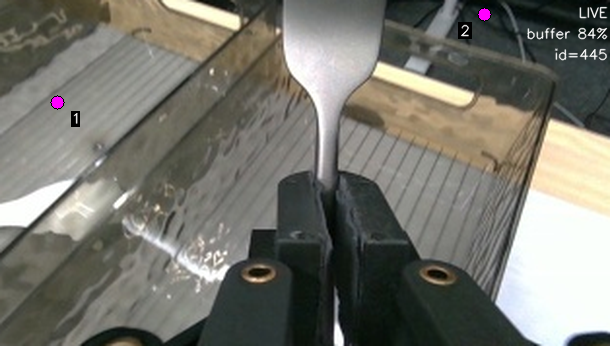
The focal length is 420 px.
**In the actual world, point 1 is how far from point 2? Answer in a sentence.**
The Euclidean distance from point 1 to point 2 measures 149.3 cm.

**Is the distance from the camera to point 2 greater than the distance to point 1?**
Yes

